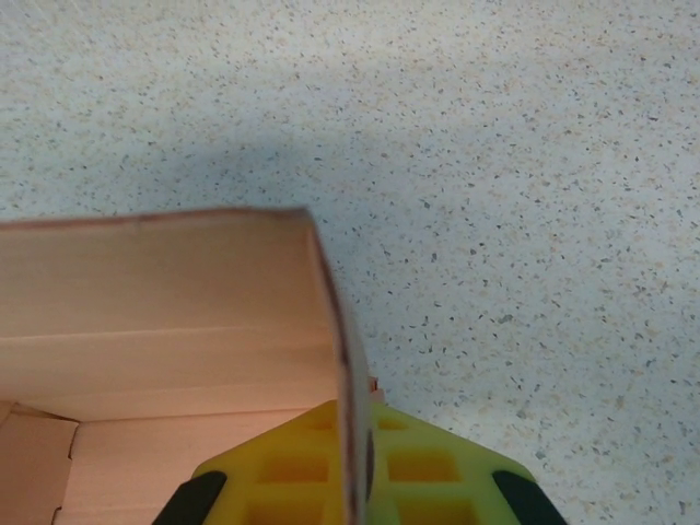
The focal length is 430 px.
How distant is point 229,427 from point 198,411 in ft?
0.051

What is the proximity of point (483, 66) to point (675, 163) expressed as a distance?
126mm

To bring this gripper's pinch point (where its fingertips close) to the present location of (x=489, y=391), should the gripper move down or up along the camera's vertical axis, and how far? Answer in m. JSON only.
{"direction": "down", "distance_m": 0.022}

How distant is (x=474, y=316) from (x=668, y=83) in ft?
0.651

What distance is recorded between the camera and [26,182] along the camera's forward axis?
10.57 inches

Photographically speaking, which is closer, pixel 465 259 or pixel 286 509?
pixel 286 509

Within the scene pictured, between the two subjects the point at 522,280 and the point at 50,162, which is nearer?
the point at 522,280

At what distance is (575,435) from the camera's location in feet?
0.603

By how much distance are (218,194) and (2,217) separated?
13.5 centimetres

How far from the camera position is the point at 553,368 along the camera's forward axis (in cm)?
19.6

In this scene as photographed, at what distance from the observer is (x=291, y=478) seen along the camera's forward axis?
0.233 feet

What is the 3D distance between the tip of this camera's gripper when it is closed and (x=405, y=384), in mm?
110

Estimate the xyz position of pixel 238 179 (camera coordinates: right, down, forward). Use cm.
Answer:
(-6.7, -5.2, 25.5)

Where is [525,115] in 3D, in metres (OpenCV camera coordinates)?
(0.106, -0.092, 0.258)

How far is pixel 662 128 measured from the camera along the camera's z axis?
0.246 meters

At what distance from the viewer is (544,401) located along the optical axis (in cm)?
19.1

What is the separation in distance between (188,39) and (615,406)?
35.2 centimetres

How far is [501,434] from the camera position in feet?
0.612

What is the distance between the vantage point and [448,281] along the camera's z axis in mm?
218

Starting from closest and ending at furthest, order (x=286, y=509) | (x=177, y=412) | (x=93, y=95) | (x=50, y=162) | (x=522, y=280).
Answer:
(x=286, y=509)
(x=177, y=412)
(x=522, y=280)
(x=50, y=162)
(x=93, y=95)

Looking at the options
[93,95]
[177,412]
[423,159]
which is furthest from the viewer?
[93,95]

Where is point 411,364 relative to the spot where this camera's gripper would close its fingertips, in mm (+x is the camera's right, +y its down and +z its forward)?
(27, 12, 109)

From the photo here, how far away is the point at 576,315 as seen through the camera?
8.09 inches

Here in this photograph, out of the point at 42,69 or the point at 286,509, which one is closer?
the point at 286,509

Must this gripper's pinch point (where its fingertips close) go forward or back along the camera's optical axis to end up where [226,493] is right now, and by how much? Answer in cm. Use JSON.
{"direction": "back", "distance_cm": 3.5}

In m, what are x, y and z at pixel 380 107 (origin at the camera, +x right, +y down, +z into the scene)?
(0.018, -0.101, 0.270)

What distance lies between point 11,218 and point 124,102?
0.103 meters
